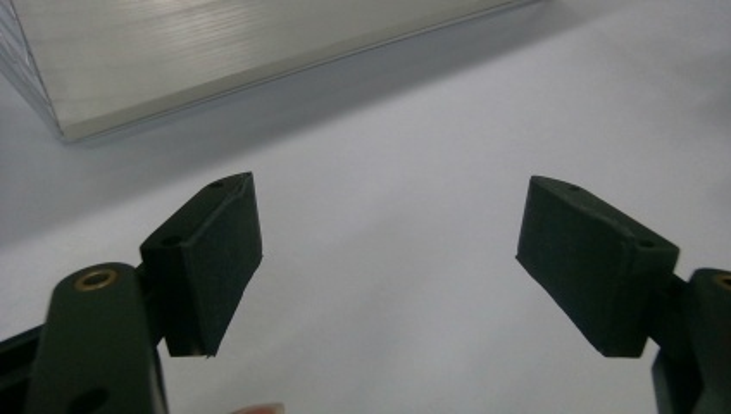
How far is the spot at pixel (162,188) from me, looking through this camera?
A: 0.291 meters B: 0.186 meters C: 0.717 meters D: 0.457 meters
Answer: B
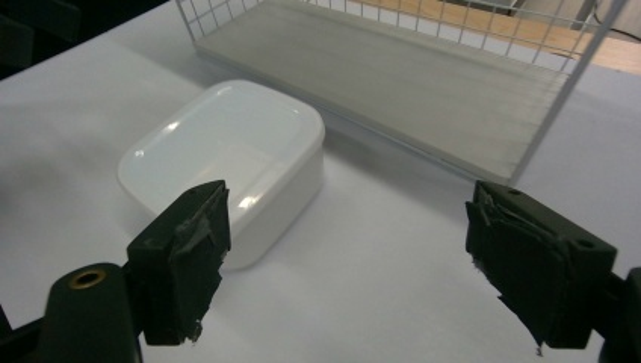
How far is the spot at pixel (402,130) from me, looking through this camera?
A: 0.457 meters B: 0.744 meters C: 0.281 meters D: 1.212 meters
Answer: C
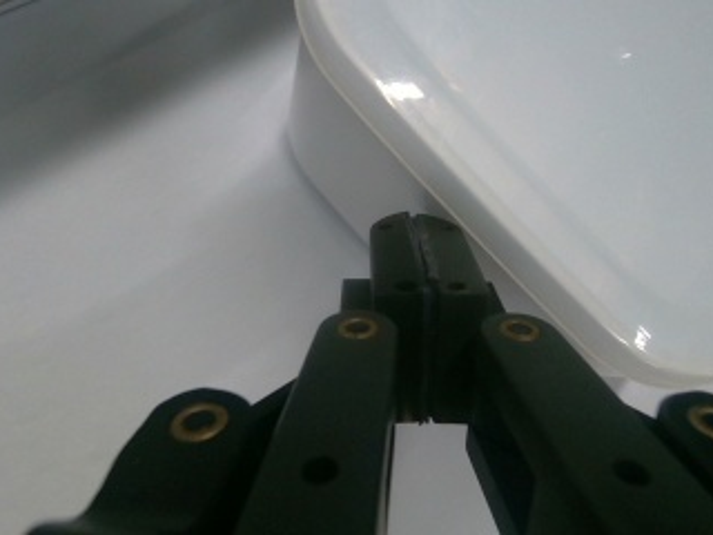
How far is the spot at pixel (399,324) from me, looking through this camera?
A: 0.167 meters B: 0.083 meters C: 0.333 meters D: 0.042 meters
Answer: B
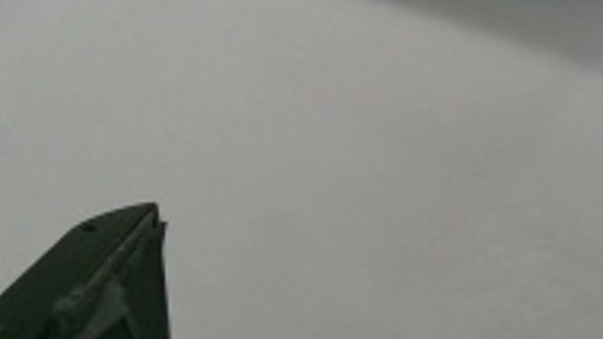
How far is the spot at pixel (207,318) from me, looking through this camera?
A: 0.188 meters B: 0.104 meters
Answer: A
